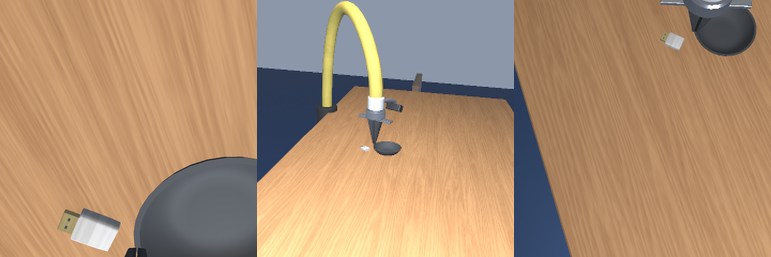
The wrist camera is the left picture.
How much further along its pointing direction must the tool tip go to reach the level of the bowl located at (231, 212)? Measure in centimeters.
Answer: 2.0 cm.
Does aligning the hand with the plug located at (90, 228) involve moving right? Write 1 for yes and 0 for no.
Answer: 0
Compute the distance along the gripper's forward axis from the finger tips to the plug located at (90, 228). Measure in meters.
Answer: 0.017 m.
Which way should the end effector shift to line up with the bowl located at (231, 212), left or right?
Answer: Right.
